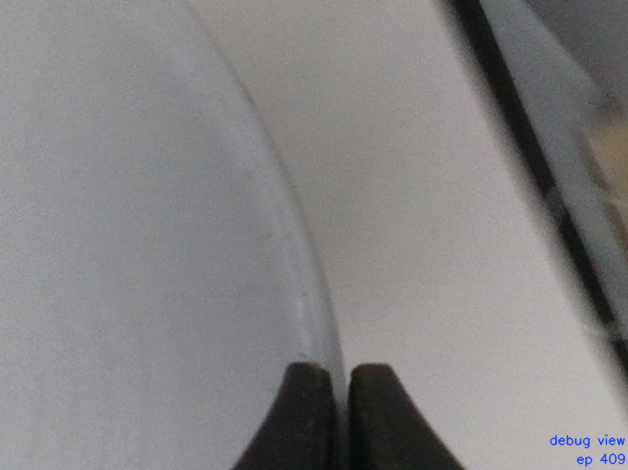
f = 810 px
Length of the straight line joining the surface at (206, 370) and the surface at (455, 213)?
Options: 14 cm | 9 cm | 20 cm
9 cm

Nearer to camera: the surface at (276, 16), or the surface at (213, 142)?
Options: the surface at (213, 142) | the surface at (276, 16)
the surface at (213, 142)

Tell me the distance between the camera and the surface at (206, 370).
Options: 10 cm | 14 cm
14 cm

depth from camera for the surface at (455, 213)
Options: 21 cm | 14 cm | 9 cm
21 cm

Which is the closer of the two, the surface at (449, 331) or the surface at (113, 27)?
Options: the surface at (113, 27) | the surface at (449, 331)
the surface at (113, 27)

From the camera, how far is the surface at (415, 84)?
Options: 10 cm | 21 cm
21 cm

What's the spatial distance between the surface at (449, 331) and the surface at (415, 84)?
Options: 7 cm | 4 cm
7 cm

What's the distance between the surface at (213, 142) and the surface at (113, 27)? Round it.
3 cm

